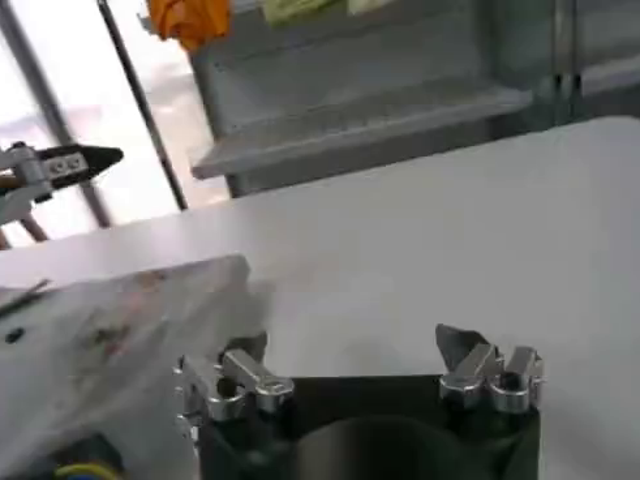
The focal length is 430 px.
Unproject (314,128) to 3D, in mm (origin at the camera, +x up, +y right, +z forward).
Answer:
(318, -13, 1246)

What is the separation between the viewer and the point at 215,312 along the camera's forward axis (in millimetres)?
328

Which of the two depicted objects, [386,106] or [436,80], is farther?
[436,80]

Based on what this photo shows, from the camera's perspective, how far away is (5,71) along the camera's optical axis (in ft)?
5.689

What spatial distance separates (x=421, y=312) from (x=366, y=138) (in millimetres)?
876

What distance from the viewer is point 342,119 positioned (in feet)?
4.142

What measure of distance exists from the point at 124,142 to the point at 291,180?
0.761 meters

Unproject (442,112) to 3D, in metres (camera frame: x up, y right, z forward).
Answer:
(0.325, 0.314, 1.093)

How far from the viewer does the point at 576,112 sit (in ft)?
3.198

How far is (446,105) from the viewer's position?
1140 millimetres

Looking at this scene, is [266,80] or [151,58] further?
[151,58]

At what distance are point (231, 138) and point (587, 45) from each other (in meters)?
1.176

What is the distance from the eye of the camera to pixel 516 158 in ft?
1.713

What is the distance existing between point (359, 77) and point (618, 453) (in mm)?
1391

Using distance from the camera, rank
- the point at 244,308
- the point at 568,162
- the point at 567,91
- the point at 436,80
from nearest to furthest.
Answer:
the point at 244,308 → the point at 568,162 → the point at 567,91 → the point at 436,80

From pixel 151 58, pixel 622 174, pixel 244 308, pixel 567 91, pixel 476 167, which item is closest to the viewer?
pixel 244 308

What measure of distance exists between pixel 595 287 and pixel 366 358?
6.30 inches

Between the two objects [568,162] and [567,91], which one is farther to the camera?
[567,91]

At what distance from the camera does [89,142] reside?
181.9 centimetres

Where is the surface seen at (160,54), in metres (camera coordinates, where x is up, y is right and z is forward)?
(0.684, -0.585, 1.631)

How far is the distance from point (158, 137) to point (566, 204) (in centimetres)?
93.1

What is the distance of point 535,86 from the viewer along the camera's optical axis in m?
1.076

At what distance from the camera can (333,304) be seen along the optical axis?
33.8 centimetres
